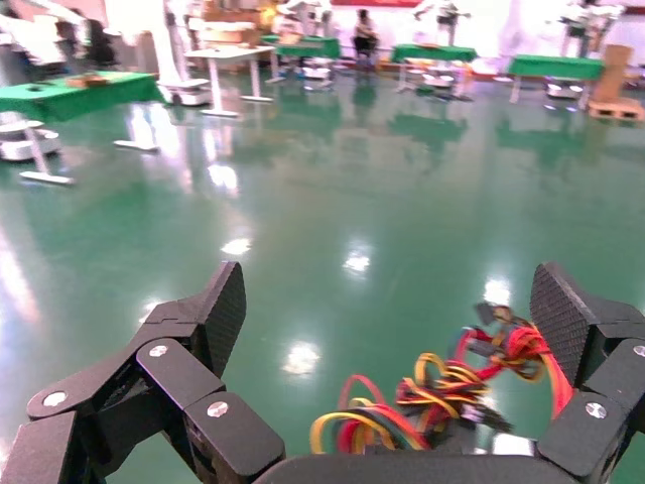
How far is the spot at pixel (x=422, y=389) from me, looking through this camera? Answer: 34.9 cm.
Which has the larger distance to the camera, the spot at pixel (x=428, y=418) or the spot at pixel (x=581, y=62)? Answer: The spot at pixel (x=581, y=62).
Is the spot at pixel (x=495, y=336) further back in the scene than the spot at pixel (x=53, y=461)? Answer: Yes.
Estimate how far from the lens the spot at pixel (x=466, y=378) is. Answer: 35.1 cm.
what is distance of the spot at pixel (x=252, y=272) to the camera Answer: 217.1 cm.
